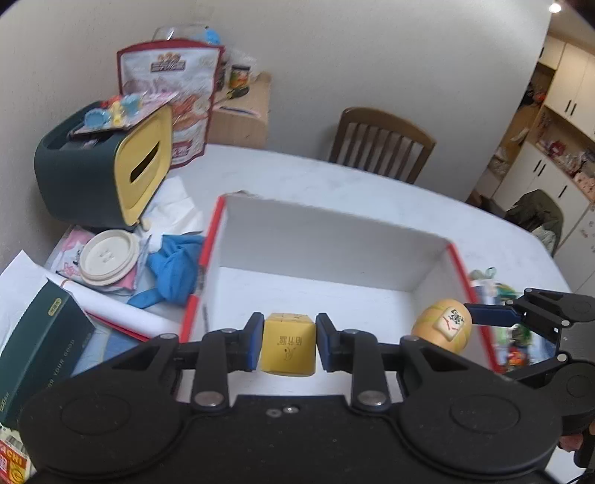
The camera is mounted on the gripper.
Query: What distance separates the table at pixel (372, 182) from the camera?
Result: 57.9 cm
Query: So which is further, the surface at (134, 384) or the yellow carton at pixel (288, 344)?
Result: the yellow carton at pixel (288, 344)
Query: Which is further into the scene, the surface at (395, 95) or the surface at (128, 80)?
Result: the surface at (395, 95)
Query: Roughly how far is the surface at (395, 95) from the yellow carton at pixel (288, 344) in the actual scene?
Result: 123.7 cm
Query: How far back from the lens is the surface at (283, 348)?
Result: 14.4 cm
